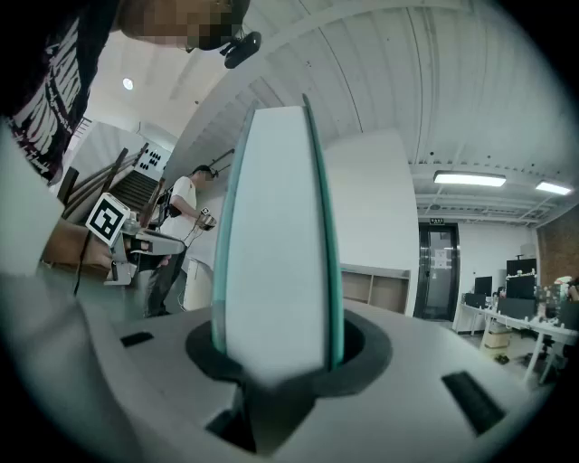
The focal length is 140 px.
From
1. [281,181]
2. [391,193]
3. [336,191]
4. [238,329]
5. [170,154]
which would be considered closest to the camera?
[238,329]

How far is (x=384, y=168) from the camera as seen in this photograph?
1.10 meters

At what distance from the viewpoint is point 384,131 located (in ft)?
3.88

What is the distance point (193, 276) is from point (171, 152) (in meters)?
2.31

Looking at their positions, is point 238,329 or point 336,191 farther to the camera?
point 336,191

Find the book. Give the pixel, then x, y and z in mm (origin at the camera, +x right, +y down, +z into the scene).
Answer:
[276, 245], at (-7, 8, 70)

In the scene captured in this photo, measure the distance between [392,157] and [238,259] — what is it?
163.0 centimetres

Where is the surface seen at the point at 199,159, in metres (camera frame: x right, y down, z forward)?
(-1.832, -1.432, 2.310)

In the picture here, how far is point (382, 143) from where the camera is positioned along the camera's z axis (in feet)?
3.84

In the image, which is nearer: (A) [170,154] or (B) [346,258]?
(B) [346,258]

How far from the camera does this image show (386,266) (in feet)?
2.93

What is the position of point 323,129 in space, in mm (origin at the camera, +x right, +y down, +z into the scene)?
(429, -1266, 1476)

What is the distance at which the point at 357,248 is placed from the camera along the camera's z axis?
1056 millimetres

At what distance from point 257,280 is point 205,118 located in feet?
7.38

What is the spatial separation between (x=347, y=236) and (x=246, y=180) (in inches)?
46.41

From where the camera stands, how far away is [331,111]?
1.22m

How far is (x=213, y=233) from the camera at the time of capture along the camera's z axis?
2.50m

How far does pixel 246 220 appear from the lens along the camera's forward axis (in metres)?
0.07
